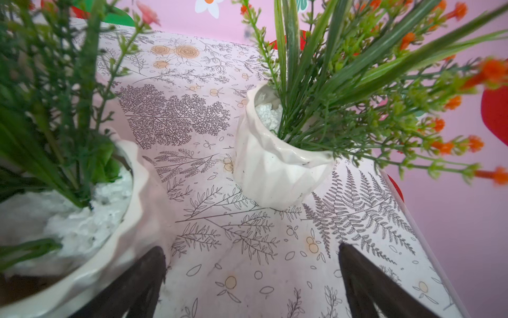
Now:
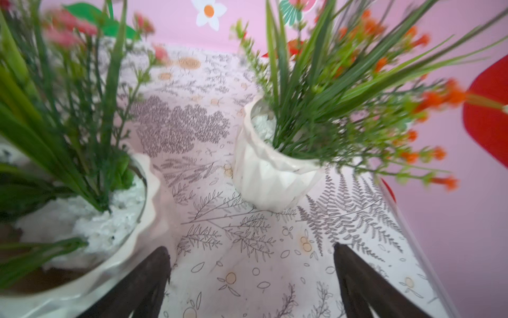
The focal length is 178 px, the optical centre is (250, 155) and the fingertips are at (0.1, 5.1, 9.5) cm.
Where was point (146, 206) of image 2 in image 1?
[131, 202]
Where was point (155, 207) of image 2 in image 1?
[142, 203]
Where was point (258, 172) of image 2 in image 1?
[263, 166]
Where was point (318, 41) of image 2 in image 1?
[337, 10]
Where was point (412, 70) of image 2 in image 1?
[446, 45]
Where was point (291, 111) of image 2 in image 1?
[300, 97]
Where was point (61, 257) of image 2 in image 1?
[28, 262]
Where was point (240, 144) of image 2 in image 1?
[242, 135]
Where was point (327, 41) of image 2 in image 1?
[349, 9]
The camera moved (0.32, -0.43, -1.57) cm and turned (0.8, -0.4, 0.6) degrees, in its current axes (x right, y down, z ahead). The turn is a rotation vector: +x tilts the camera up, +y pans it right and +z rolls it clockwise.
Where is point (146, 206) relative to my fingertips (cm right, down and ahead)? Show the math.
Match in image 1: (131, 202)
Lens distortion: small
Corrected for the turn = (131, 202) rotated by (-0.8, 0.4, -0.6) degrees = (133, 206)
Shift in x = 133 - 146 = -13 px
Pixels from centre = 133 - 250 = -117 px
Depth = (focal length * move right - pixels from centre * move ahead) / shift = (178 * 0.32 - (-117) * (-1.57)) / (-13) = (56.96 - 183.69) / (-13) = -126.73 / (-13) = 9.7 cm
Right of the camera: about -5.7 cm
Down from the camera: about 2.6 cm
Offset = (right, down, depth) - fingertips = (-5.7, 2.6, 9.7) - (0.1, 5.1, 9.5) = (-5.8, -2.5, 0.2) cm
Between the fingers? no
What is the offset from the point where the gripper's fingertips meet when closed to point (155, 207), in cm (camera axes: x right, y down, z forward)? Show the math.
Match in image 1: (142, 203)
Lens distortion: small
Corrected for the turn = (142, 203) rotated by (-0.8, 0.4, -0.6) degrees = (144, 207)
Shift in x = 144 - 155 = -11 px
Pixels from centre = 144 - 250 = -106 px
Depth = (focal length * move right - pixels from centre * move ahead) / shift = (178 * 0.32 - (-106) * (-1.57)) / (-11) = (56.96 - 166.42) / (-11) = -109.46 / (-11) = 10.0 cm
Right of the camera: about -5.3 cm
Down from the camera: about 2.7 cm
Offset = (right, down, depth) - fingertips = (-5.3, 2.7, 10.0) - (0.1, 5.1, 9.5) = (-5.4, -2.4, 0.5) cm
Between the fingers? no
